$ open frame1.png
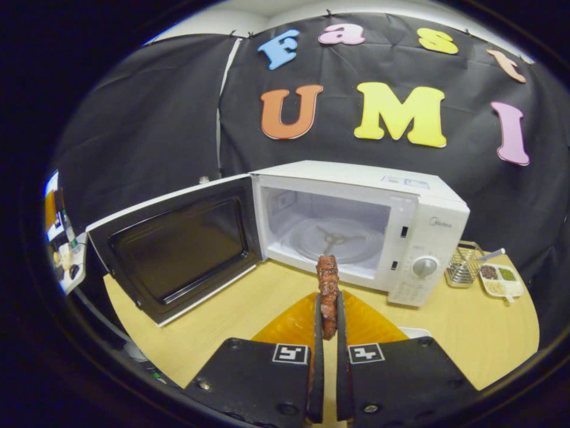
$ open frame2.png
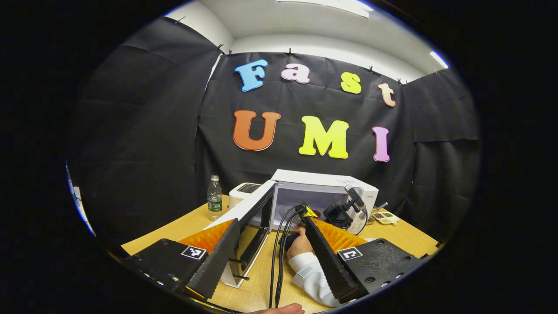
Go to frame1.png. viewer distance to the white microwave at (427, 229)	204 mm
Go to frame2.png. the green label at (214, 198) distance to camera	467 mm
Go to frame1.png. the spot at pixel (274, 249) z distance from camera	429 mm
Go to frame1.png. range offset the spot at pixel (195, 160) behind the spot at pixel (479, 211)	436 mm
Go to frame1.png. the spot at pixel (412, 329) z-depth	188 mm
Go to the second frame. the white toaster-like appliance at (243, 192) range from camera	511 mm
